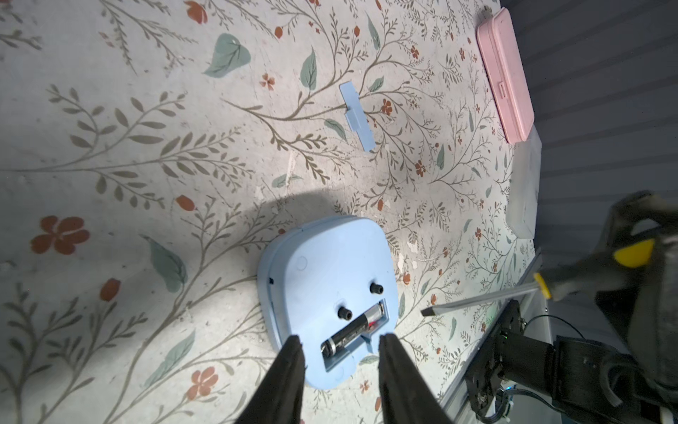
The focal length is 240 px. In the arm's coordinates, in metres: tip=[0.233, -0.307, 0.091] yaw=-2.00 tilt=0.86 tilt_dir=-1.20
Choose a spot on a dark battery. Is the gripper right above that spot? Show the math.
Dark battery: pixel (352, 330)
Where the gripper would land: (294, 322)
Gap right in the image ~ 0.041 m
Gap up in the image ~ -0.014 m
Image right, in the arm's axes = (cos(yaw), sin(yaw)) = (cos(-2.00), sin(-2.00)) = (-0.416, -0.909)
Image up, in the arm's axes = (-sin(yaw), cos(yaw)) = (0.909, -0.416)
Move = gap right * image right + gap up * image up = 0.041 * (-0.416, -0.909) + (-0.014) * (0.909, -0.416) = (-0.030, -0.031) m
Target = tip + move = (0.233, -0.307) + (-0.030, -0.031) = (0.203, -0.338) m
Length of the move = sqrt((-0.030)**2 + (-0.031)**2) = 0.043 m
Lined up (within 0.02 m)? 0.043 >= 0.02, so no
